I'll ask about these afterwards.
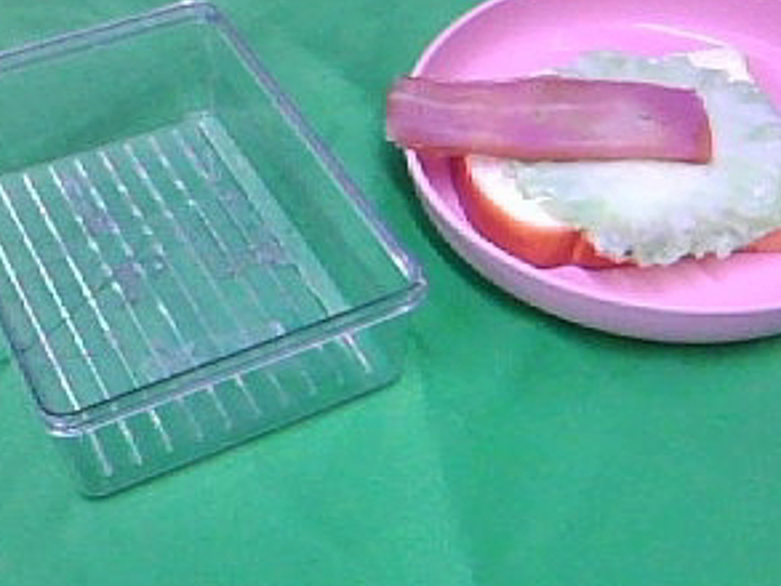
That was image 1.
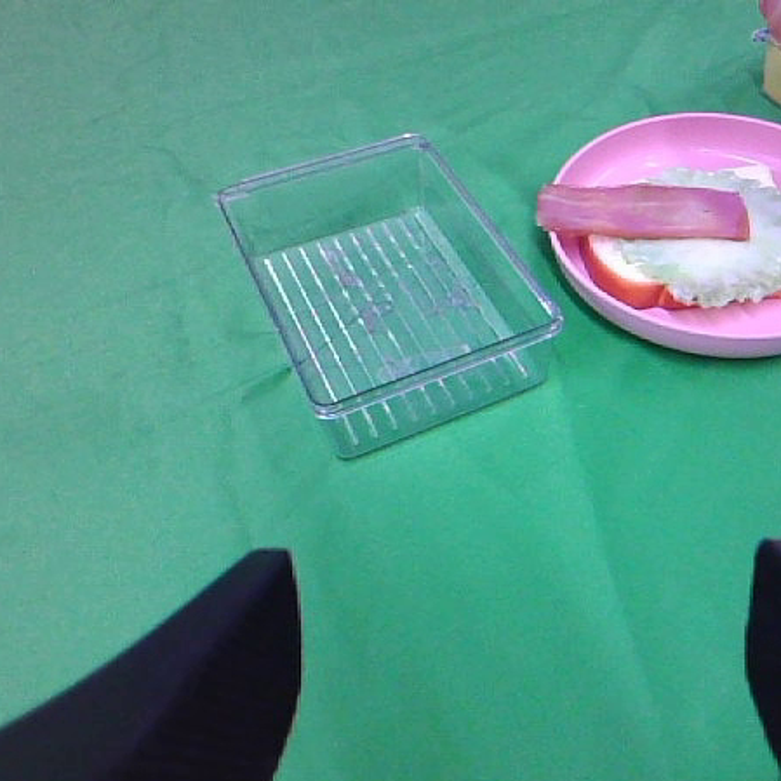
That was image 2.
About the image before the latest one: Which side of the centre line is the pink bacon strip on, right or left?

Right.

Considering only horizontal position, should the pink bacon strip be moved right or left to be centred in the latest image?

Left.

